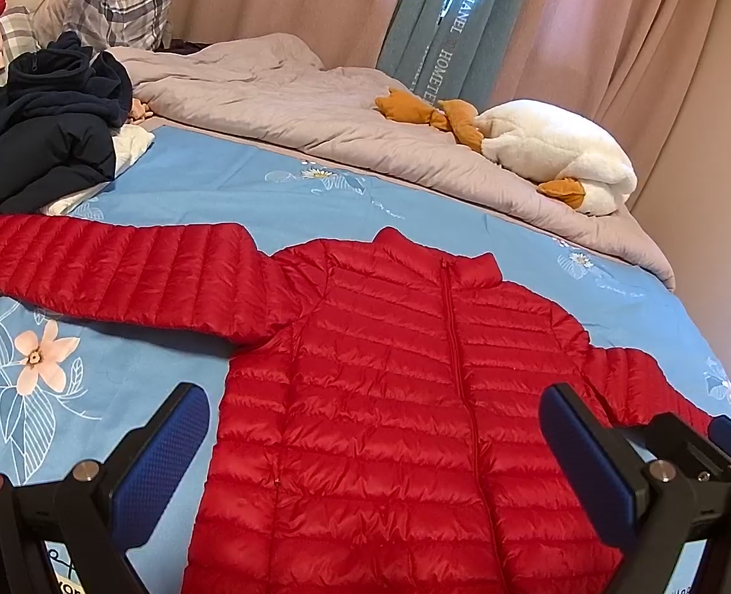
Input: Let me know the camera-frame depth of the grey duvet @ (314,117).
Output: around 31.4 in
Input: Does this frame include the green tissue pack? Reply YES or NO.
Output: NO
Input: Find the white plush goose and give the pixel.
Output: (558,156)
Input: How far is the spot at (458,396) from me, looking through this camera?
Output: around 14.5 in
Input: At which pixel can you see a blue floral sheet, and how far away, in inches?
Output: (56,368), 10.8 in
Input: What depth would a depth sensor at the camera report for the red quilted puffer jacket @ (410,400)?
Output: around 13.8 in
